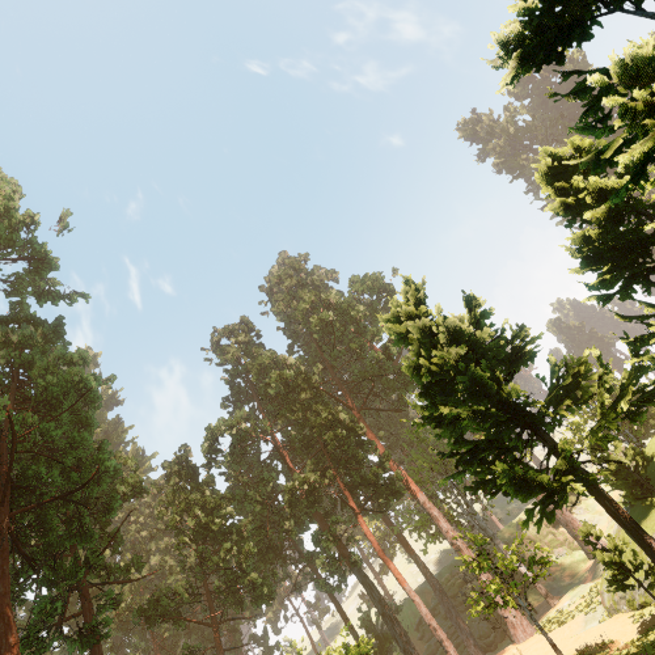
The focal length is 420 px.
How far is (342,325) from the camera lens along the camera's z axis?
45524 millimetres

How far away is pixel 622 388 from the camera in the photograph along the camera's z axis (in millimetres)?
11019

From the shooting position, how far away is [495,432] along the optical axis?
11.8 m

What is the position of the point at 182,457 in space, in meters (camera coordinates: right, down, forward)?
(-11.85, 10.55, 33.62)

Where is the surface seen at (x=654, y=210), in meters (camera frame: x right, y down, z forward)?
(7.51, -2.73, 10.18)

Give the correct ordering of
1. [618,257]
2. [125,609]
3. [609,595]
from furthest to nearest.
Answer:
[125,609], [609,595], [618,257]

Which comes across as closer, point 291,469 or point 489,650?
point 291,469

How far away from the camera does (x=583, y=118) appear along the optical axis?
4.09m

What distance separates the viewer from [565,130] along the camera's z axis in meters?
76.9

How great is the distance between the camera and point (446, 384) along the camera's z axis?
1325 centimetres

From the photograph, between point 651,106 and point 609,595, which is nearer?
point 651,106

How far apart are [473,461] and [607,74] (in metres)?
11.4

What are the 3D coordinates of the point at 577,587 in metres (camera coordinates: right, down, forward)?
(18.06, 18.95, 32.71)

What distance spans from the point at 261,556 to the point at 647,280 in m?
31.2

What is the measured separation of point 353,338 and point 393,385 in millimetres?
6731

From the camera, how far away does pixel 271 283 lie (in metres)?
54.6

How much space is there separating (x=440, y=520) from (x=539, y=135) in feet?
245

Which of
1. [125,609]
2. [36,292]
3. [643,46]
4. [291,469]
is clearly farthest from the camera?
[125,609]

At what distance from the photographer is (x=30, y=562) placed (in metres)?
18.6

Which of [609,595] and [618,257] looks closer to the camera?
[618,257]

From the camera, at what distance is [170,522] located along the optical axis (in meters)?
28.5

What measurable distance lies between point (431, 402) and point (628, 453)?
50.2 feet

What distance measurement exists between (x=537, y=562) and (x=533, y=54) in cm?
2096
